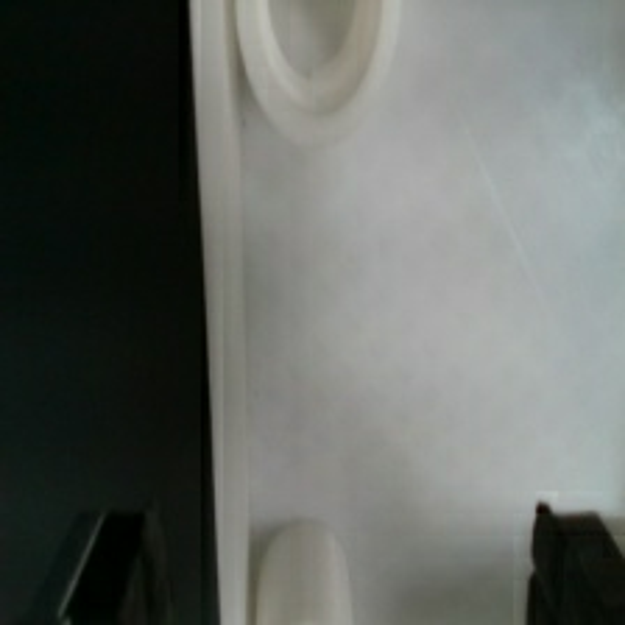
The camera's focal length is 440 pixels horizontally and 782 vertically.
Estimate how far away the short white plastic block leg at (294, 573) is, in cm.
15.2
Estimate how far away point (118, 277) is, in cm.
13.1
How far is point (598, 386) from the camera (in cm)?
14.8
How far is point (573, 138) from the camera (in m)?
0.126
